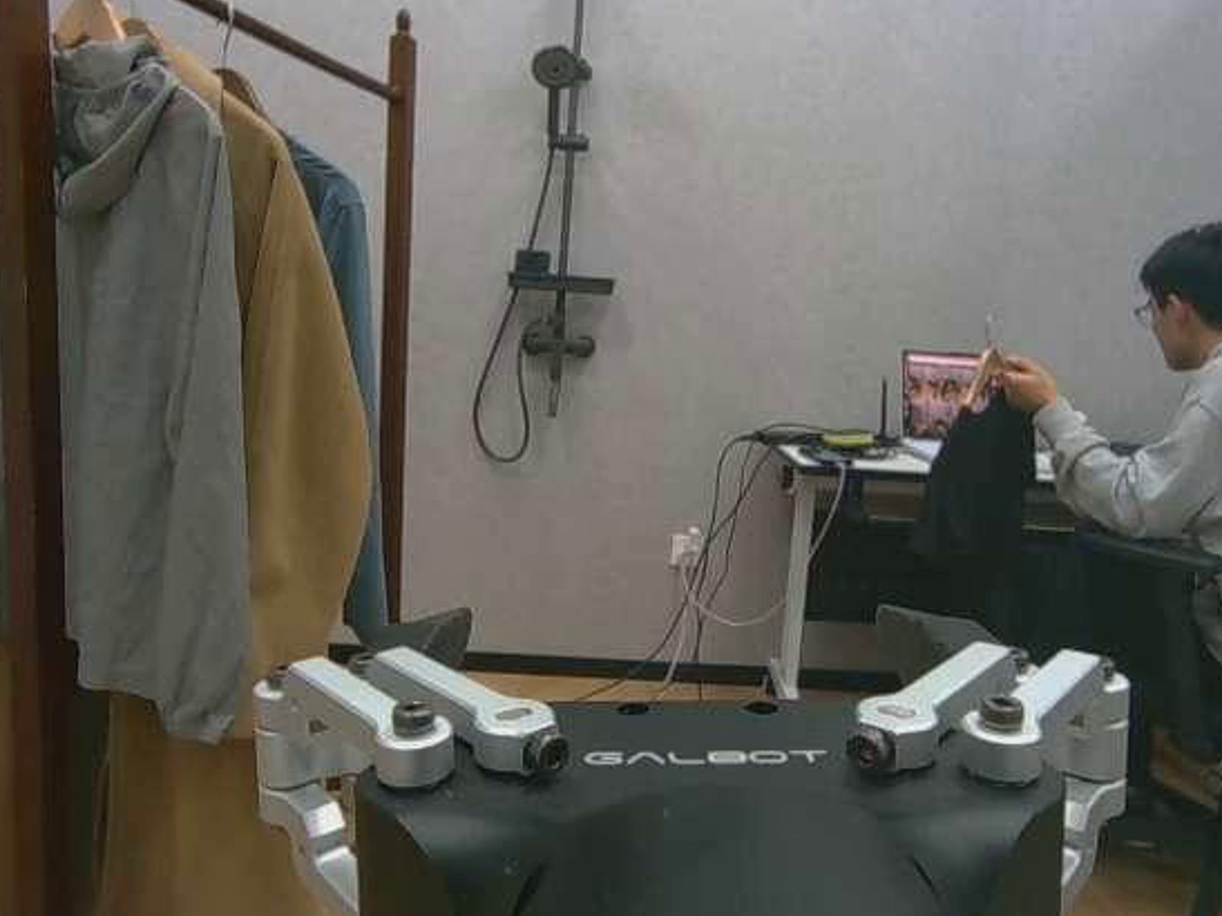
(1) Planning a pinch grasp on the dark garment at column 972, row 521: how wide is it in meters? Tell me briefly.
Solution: Looks like 0.18 meters.
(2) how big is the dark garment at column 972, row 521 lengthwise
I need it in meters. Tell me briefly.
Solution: Around 0.31 meters, longest side.
